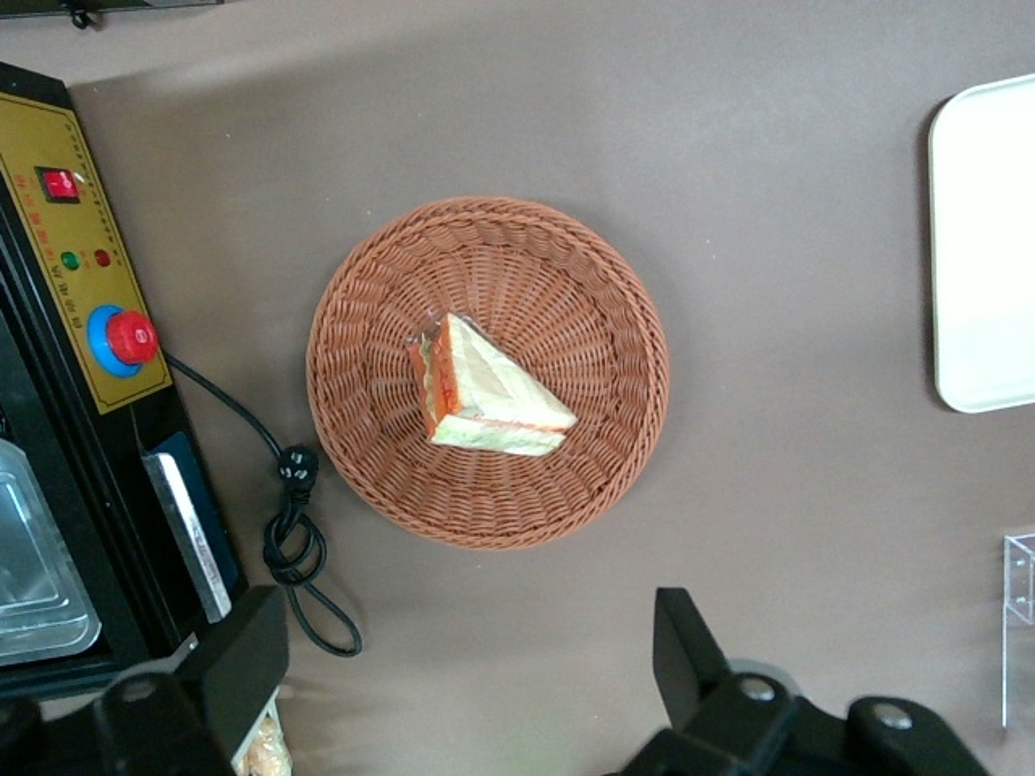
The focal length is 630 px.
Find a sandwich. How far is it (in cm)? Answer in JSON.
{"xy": [484, 396], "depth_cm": 44.9}
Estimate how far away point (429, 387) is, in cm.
47.7
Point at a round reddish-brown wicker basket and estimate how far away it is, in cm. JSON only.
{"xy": [372, 306], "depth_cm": 53.1}
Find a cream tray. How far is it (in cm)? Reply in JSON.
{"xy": [987, 244], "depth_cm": 51.2}
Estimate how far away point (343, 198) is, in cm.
52.5
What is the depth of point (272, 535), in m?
0.595
